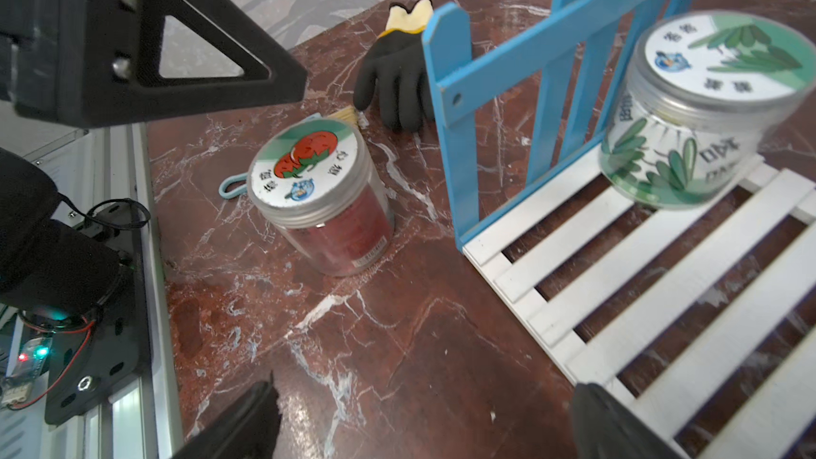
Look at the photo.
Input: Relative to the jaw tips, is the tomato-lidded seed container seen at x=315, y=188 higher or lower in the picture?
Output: Higher
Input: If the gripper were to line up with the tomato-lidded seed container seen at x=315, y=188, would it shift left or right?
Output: Left
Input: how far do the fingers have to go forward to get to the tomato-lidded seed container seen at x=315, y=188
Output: 4.9 in
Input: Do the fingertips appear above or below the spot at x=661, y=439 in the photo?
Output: Above
